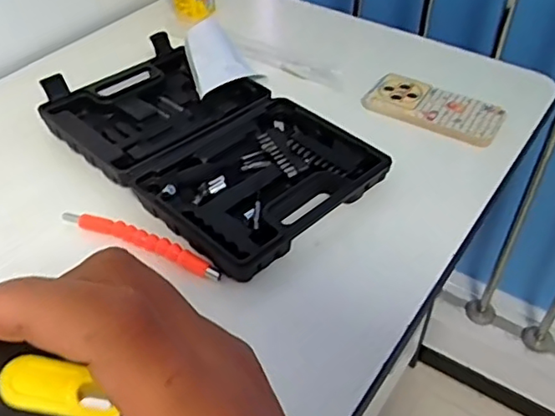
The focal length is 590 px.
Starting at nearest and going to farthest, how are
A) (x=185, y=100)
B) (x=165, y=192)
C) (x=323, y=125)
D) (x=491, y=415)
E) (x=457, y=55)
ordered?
(x=165, y=192) → (x=323, y=125) → (x=185, y=100) → (x=457, y=55) → (x=491, y=415)

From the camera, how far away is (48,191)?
23.21 inches

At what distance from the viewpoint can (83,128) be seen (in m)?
0.645

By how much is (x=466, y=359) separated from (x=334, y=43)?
76.4 centimetres

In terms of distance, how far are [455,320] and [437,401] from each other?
192mm

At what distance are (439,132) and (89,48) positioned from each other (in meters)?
0.514

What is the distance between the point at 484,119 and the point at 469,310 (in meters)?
0.718

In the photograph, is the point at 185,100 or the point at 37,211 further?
the point at 185,100

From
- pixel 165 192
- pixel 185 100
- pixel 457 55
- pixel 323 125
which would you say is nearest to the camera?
pixel 165 192

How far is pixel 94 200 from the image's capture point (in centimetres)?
58.2

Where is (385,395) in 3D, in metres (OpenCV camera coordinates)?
(0.238, 0.413, 1.283)

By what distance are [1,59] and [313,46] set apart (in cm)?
48.6

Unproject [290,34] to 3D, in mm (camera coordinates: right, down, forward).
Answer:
(23, -301, 1018)

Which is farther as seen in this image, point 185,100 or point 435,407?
point 435,407

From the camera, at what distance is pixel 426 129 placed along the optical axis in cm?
68.6

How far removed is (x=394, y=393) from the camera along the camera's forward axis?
131.6 centimetres

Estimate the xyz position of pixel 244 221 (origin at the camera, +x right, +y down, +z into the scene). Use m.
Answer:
(-0.031, 0.013, 0.548)

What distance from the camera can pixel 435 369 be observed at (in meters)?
1.353

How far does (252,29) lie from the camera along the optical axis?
102.7cm

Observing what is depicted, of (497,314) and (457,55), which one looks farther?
(497,314)

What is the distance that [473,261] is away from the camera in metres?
1.293

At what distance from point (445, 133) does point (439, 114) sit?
29 mm

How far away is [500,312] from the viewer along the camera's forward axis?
4.270 feet
